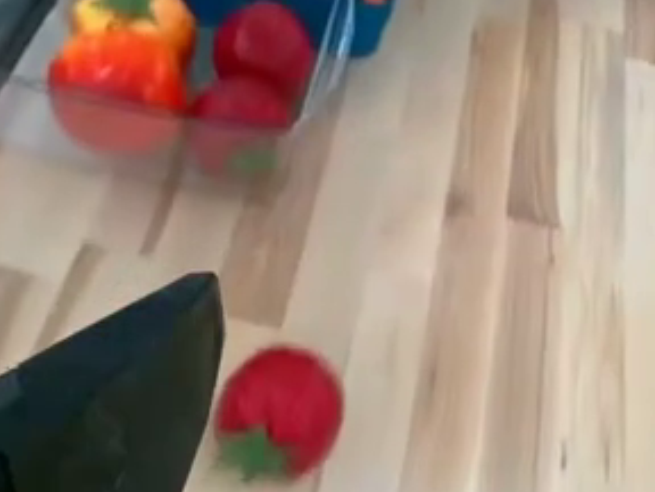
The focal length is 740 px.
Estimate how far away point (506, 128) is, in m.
0.570
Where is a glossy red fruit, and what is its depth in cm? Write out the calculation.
Position in the image: (278, 413)
Endpoints: (278, 347), (278, 474)
Apparent size = 474 - 347 = 127 px
Physical size ≈ 6.3 cm
Distance from the camera = focal length · physical size / apparent size = 740 · 6.3 / 127 = 36.7 cm
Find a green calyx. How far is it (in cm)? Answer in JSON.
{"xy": [251, 454], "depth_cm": 36.2}
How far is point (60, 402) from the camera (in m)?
0.067
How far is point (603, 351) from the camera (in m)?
0.479
